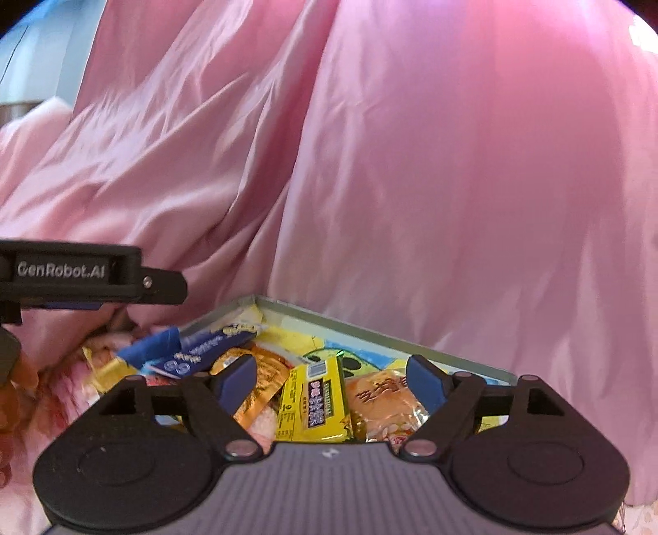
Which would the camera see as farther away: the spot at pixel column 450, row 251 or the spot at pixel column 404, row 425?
The spot at pixel column 450, row 251
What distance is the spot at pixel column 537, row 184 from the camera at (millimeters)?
284 mm
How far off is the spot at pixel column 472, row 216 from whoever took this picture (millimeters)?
300 mm
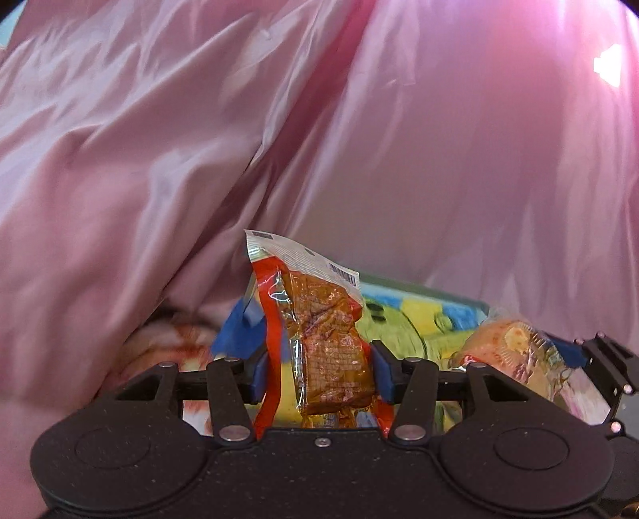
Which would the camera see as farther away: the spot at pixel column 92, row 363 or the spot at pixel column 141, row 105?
The spot at pixel column 141, row 105
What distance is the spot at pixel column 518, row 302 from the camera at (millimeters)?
461 mm
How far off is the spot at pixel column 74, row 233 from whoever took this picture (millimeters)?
144 mm
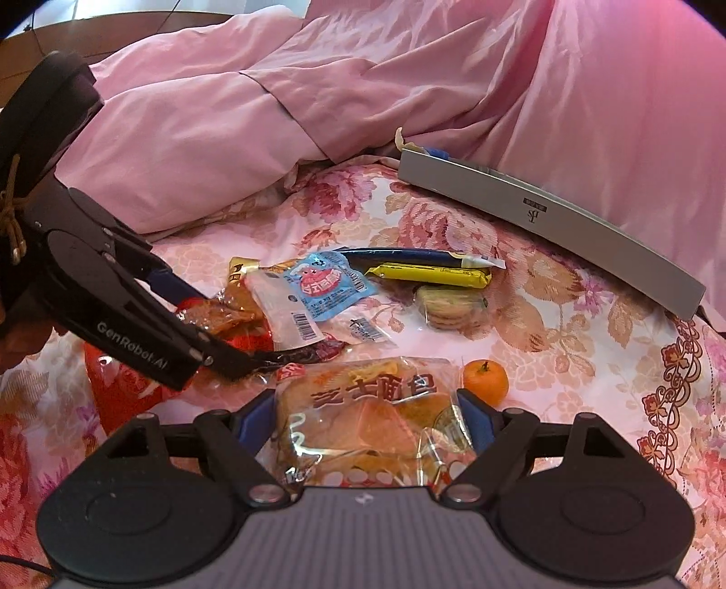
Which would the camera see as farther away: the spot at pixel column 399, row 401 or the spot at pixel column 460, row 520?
The spot at pixel column 399, row 401
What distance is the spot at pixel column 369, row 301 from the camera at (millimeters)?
282 mm
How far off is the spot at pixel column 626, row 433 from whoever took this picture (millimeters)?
185 mm
